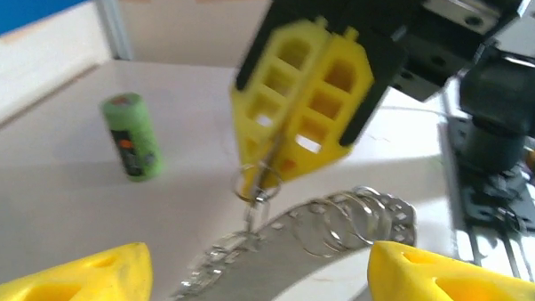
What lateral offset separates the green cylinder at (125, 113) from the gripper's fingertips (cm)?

left by 15.2 cm

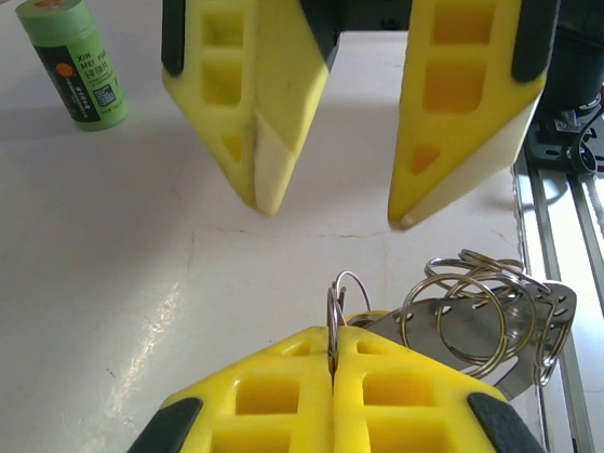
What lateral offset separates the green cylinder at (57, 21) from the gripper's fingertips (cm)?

left by 21.2 cm

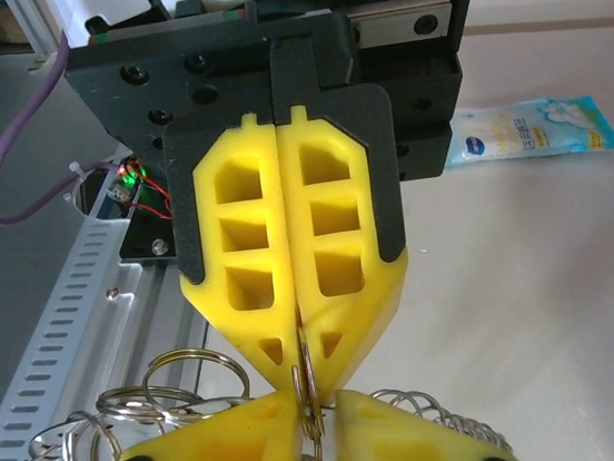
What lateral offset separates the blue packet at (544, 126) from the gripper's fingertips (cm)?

right by 21.2 cm

